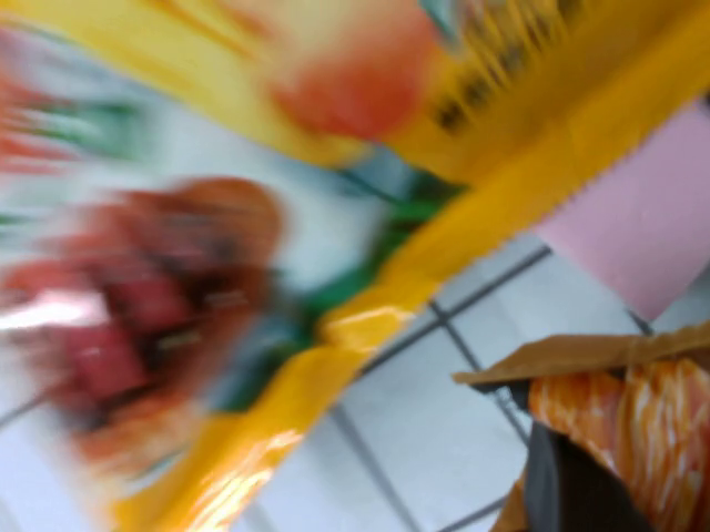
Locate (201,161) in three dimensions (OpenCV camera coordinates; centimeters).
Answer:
(-2.6, -2.0, 11.5)

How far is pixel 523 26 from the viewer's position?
0.113m

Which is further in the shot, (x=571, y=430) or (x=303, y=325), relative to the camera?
(x=303, y=325)

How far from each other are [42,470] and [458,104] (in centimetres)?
18.3

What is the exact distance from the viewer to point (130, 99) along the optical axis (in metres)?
0.110

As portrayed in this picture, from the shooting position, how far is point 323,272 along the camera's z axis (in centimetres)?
12.2

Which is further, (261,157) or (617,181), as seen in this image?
(617,181)

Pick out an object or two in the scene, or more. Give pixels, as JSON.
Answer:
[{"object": "orange-and-brown packet", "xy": [616, 405]}]

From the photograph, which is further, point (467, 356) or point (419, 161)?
point (467, 356)

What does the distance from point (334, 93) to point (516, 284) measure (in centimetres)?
8.4

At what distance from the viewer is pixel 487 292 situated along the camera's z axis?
0.176m

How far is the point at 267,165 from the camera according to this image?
0.376 feet

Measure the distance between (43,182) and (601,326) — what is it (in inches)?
5.16

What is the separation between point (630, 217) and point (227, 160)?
0.083 metres

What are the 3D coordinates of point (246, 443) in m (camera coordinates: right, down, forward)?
(-0.021, 0.032, 0.134)

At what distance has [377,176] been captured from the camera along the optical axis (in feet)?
0.379

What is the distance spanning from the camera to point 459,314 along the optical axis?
7.02 inches

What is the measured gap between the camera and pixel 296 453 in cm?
19.7
